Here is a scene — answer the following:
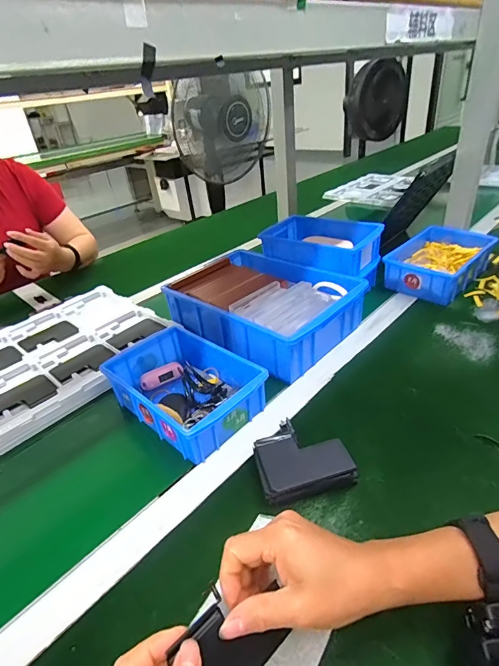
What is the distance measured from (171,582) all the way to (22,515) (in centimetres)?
27.7

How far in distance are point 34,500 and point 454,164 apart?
0.914 meters

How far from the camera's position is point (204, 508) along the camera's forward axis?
39.3cm

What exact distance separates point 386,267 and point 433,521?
0.481 meters

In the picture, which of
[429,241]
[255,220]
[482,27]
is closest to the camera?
[482,27]

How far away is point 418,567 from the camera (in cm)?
27.3

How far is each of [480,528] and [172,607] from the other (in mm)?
256

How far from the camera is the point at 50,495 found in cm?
52.6

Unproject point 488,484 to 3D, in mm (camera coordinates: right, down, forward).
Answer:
(243, 153, 392)

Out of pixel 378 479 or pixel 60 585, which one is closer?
pixel 60 585

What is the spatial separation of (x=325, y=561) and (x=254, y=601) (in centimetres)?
5.6

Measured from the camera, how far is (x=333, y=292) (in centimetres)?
62.4

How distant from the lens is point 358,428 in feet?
1.569

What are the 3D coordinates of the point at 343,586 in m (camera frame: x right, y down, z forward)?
(0.063, 0.170, 0.260)

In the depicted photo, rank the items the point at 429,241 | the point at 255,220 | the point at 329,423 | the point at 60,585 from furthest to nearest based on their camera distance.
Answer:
the point at 255,220 → the point at 429,241 → the point at 329,423 → the point at 60,585

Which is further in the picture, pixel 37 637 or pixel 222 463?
pixel 222 463

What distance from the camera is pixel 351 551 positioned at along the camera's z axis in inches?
10.99

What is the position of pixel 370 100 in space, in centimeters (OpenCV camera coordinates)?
(54.9, -105.7, 175.8)

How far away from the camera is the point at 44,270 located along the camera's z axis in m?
0.801

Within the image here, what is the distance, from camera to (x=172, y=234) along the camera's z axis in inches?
41.77

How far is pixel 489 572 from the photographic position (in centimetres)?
27.2

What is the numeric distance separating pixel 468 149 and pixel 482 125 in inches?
1.98

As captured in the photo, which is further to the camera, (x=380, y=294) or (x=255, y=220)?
(x=255, y=220)
